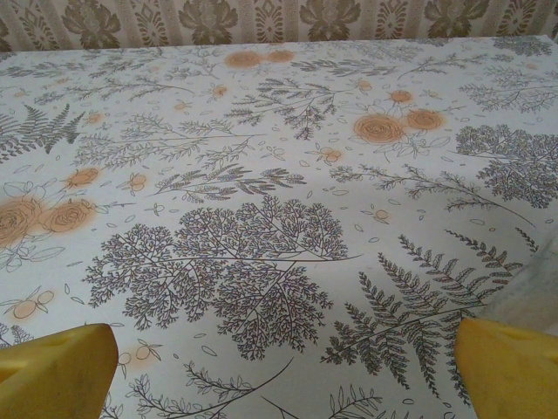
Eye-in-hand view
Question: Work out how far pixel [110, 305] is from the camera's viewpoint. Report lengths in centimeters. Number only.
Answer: 18.8

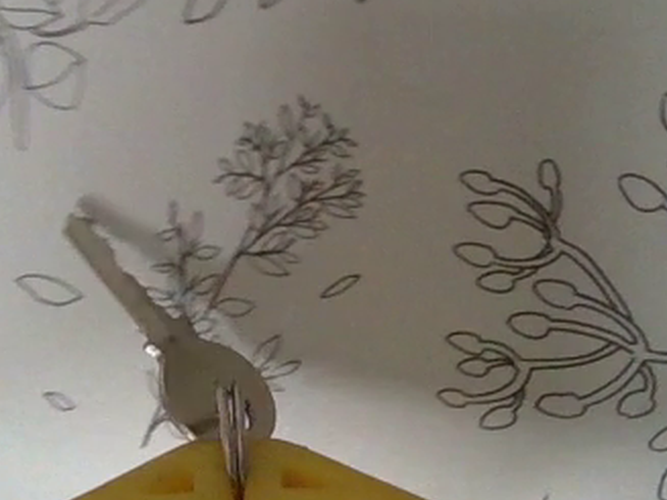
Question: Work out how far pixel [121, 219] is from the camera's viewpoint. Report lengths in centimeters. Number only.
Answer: 10.8

